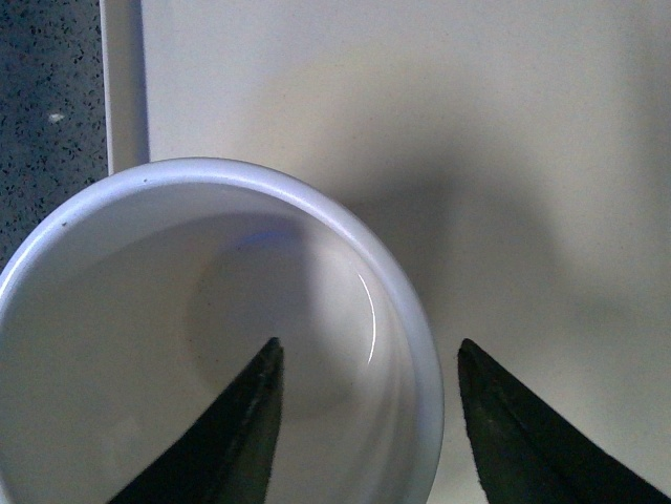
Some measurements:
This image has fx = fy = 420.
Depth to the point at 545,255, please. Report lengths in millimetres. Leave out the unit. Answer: 153
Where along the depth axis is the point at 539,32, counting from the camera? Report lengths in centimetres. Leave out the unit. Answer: 15.4
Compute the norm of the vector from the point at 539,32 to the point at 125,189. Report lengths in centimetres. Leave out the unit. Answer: 15.5
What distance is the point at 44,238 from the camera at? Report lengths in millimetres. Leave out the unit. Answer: 84
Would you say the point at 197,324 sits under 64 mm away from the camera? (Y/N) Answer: N.
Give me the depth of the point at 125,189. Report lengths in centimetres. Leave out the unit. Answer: 8.0
